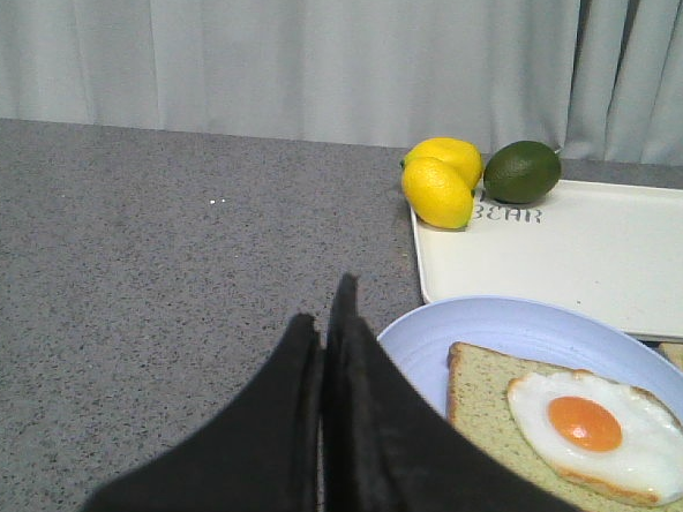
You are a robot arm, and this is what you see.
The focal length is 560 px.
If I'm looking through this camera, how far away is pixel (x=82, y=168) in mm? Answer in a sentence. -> The camera sees pixel (x=82, y=168) at a depth of 626 mm.
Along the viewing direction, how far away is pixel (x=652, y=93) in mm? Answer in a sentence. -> In camera coordinates, pixel (x=652, y=93) has a depth of 710 mm.
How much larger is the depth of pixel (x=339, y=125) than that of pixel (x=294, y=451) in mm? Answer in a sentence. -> Along the optical axis, pixel (x=339, y=125) lies beyond pixel (x=294, y=451) by 668 mm.
